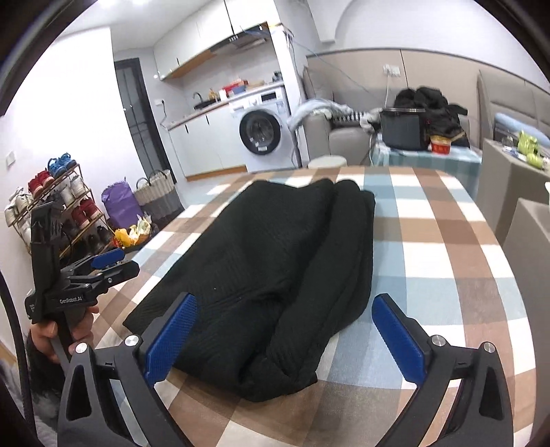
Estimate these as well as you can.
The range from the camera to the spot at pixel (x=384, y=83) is 60.8 inches.
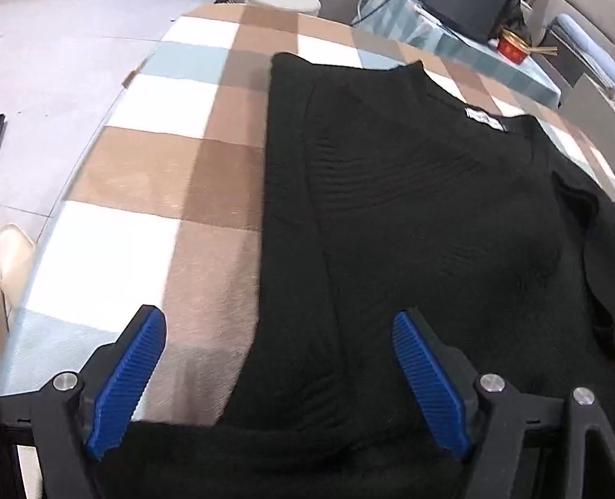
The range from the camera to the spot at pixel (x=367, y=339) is 6.2 inches.
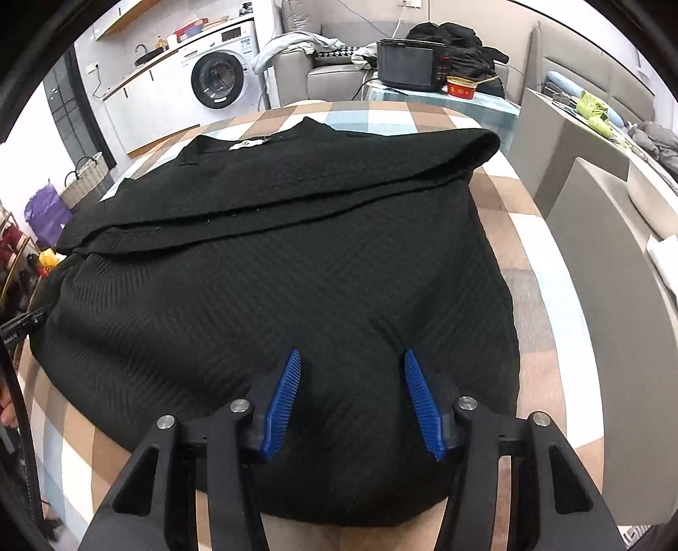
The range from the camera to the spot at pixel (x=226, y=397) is 4.5 inches.
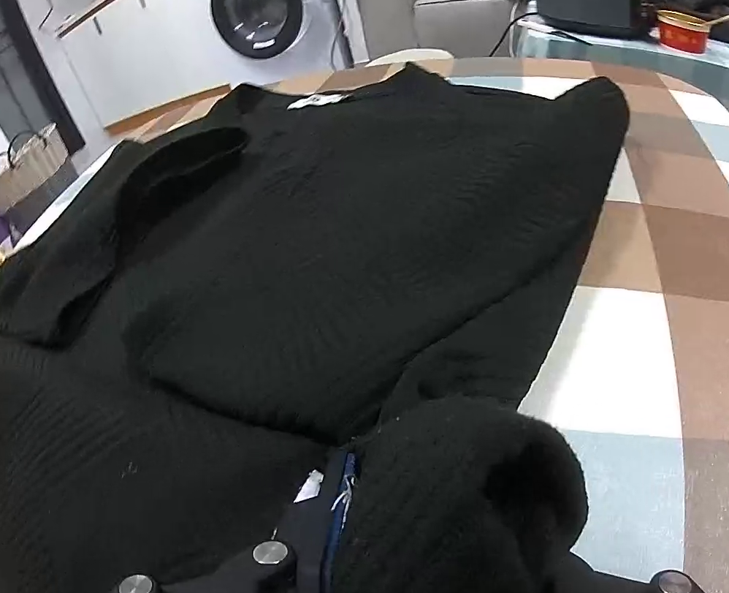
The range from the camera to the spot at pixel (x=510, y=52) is 51.3 inches.
